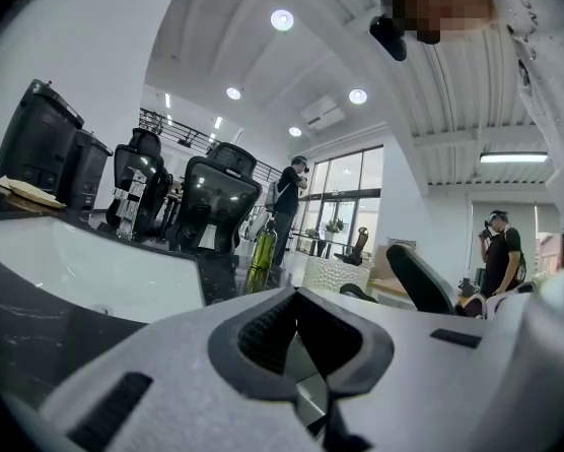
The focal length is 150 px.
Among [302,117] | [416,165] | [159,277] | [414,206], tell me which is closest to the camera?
[159,277]

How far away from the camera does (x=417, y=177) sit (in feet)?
7.448

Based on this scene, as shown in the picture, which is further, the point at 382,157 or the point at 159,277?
the point at 382,157

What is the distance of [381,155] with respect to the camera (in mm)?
3744

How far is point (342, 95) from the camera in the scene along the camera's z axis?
3.180m

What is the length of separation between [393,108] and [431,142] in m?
0.913

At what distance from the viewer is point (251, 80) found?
3488 millimetres

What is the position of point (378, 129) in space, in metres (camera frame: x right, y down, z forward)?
(2.816, -2.814, 3.466)

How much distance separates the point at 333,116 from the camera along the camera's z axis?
12.756 ft

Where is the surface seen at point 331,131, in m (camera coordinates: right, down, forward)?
(1.699, -3.324, 4.632)

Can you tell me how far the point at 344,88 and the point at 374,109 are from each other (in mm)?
1058

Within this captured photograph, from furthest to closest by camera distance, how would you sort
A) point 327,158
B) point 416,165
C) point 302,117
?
point 327,158 → point 302,117 → point 416,165

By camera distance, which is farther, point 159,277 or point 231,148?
point 231,148

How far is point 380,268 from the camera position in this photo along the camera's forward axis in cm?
308.1

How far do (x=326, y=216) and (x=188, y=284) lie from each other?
499.1 cm

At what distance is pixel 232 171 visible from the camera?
87.9cm

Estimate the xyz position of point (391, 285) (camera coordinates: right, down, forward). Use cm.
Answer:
(89.2, 51.8, 106.2)

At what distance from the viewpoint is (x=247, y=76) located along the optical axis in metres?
3.357

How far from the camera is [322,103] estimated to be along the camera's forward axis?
359.1cm

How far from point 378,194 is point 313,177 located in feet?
8.724

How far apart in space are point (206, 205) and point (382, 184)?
4.202 metres

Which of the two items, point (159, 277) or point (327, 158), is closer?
point (159, 277)

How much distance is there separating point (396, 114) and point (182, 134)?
241.92 inches
